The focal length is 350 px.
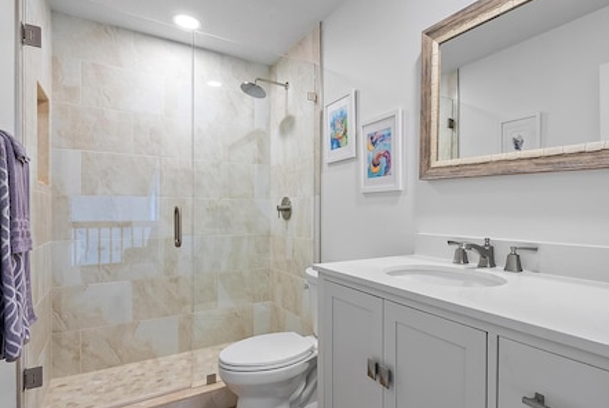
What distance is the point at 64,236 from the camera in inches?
89.5

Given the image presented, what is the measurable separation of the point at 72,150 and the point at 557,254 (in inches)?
102

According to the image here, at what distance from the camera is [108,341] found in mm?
2421

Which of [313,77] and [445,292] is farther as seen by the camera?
[313,77]

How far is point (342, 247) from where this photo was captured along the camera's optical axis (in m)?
2.12

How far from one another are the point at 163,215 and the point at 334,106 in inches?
55.1

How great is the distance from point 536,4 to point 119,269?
2.63m

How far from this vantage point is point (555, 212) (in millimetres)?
1071

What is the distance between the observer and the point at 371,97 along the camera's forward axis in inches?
74.4

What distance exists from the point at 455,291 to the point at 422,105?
0.94m

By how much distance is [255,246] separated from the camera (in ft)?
8.80

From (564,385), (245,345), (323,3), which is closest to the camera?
(564,385)

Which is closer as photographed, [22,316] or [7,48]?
[22,316]

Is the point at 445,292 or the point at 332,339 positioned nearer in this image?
the point at 445,292

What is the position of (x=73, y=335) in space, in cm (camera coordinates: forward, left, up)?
(233, 144, -84)

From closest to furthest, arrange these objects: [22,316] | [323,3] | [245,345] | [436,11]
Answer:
[22,316]
[436,11]
[245,345]
[323,3]

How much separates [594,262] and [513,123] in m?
0.53

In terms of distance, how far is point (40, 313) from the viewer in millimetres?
1923

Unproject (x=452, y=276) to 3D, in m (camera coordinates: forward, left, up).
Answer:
(1.26, -0.56, -0.27)

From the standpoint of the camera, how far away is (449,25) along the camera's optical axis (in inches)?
55.9

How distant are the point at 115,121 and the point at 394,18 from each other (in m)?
1.86

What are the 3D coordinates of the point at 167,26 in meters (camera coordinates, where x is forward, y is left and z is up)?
(2.46, 0.89, 1.16)

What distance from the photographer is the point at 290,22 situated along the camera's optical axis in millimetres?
2417
